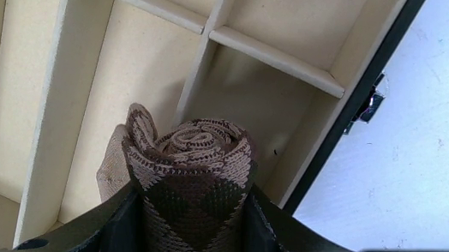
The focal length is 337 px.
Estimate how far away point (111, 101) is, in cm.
19.1
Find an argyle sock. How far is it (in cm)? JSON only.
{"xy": [194, 152], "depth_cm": 11.8}
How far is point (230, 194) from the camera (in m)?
0.114
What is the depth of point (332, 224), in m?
0.202
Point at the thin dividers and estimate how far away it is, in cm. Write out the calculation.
Pixel: (275, 56)
Endpoints: (212, 30), (344, 90)
Apparent size = √((344 − 212)² + (90 − 30)²) = 145 px
Real size ≈ 5.5 cm
Distance = focal length × real size ÷ apparent size = 337 × 5.5 ÷ 145 = 12.8 cm
